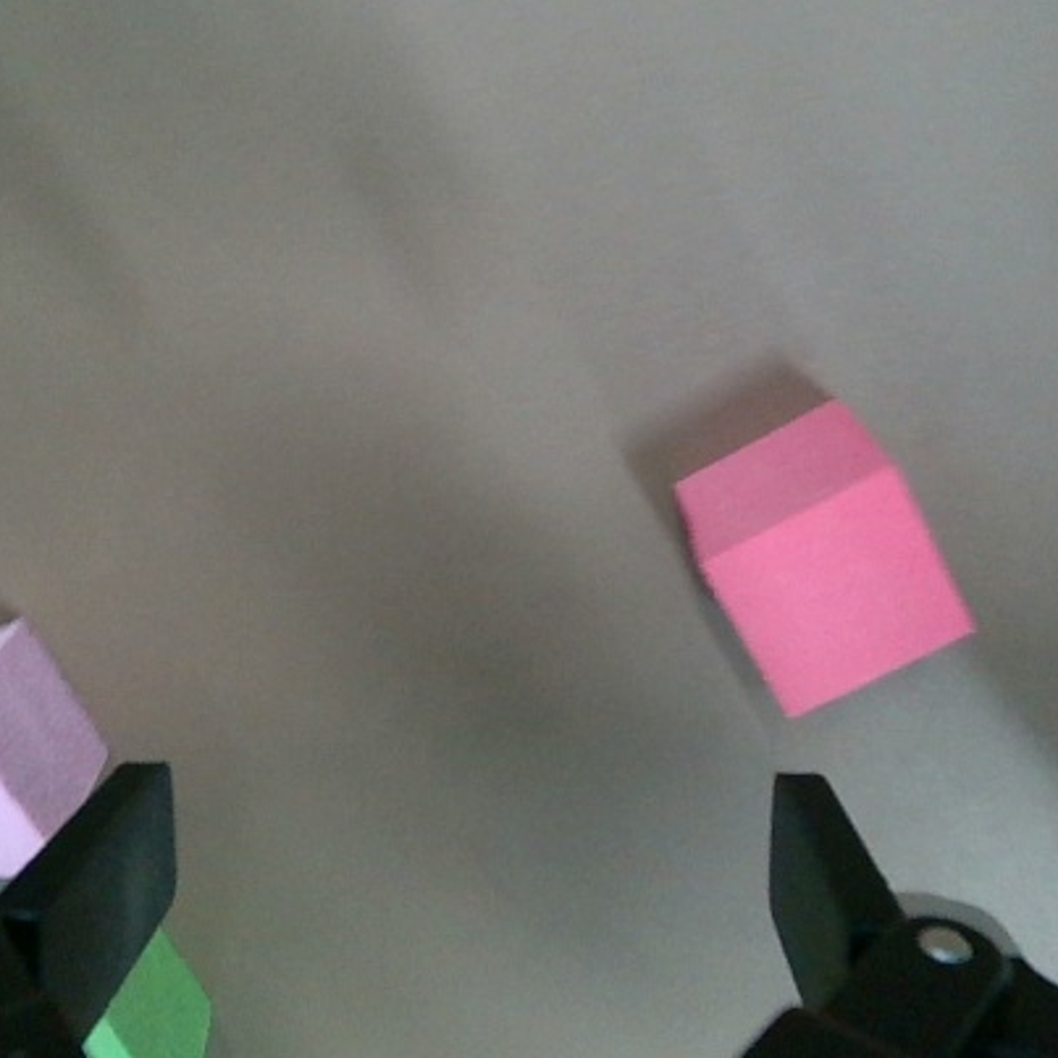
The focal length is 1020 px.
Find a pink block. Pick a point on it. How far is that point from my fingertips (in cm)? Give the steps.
Where the fingertips would meet: at (474, 824), depth ≈ 16.4 cm
Pink block: at (820, 557), depth ≈ 28.1 cm
Forward = object depth - fingertip depth = 28.1 - 16.4 = 11.7 cm
Right of the fingertips ≈ 8.8 cm
Down from the fingertips ≈ -3.0 cm
Distance = √(forward² + right² + down²) = √(11.7² + 8.8² + (-3.0)²) = 14.9 cm
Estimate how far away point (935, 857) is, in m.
0.39
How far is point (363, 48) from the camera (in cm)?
29.1
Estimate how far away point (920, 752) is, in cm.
37.2
